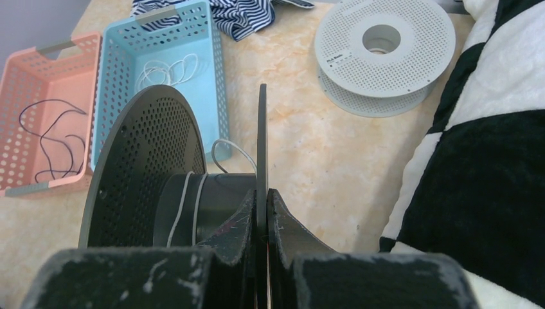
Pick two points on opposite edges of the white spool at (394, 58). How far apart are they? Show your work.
Real span ≈ 18.6 cm
Opposite edges: (317, 58), (450, 58)
Apparent span = 450 − 317 = 133 px
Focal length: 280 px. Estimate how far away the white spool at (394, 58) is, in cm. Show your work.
Depth = focal length × real span ÷ apparent span = 280 × 18.6 ÷ 133 = 39.2 cm
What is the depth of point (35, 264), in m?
0.482
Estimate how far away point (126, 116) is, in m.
0.131
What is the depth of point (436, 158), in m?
0.307
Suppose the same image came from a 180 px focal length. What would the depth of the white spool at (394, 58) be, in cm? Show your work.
Depth = focal length × real span ÷ apparent span = 180 × 18.6 ÷ 133 = 25.2 cm
